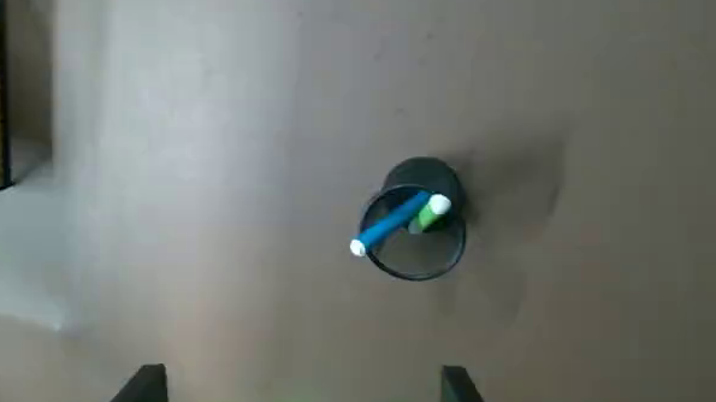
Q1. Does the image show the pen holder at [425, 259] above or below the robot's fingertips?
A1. above

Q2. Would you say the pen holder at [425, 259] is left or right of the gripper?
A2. right

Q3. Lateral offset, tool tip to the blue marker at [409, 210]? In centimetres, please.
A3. right 7.0 centimetres

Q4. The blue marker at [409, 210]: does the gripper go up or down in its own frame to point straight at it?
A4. up

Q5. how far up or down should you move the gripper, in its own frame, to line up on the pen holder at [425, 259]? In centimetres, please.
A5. down 3.0 centimetres

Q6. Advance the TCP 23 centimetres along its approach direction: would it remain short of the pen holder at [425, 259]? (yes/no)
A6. yes

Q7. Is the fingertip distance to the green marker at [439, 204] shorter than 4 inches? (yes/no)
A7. no

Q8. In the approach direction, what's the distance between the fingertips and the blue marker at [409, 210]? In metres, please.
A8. 0.229 metres

